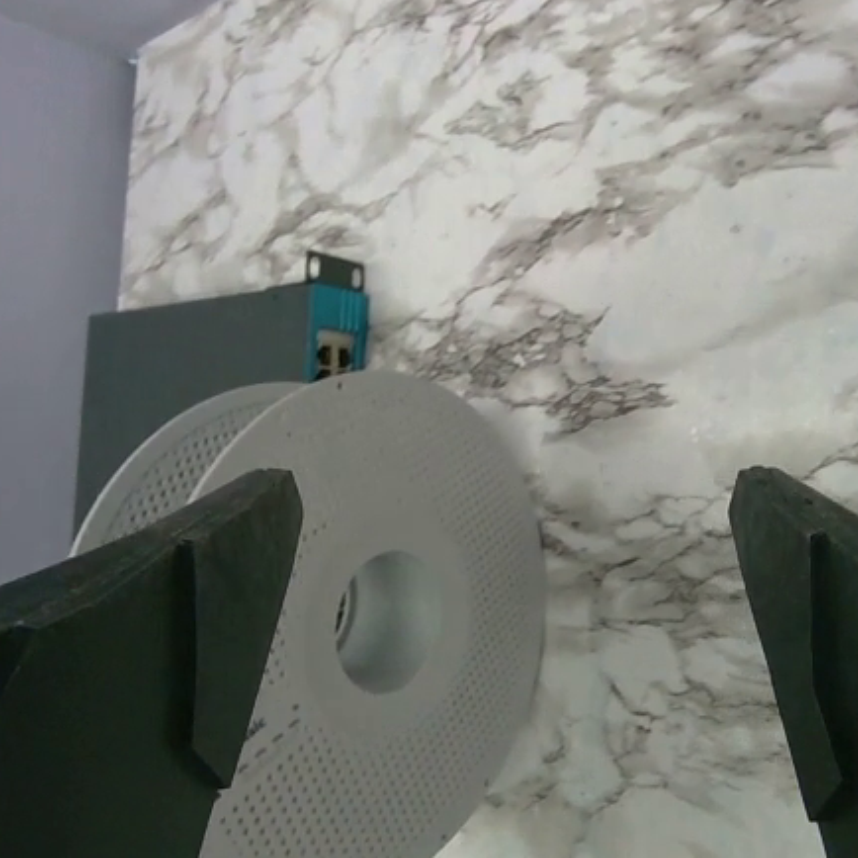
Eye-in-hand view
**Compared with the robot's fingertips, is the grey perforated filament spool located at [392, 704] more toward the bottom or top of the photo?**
bottom

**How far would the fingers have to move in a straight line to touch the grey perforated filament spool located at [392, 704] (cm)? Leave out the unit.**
19.4

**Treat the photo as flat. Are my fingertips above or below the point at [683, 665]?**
above

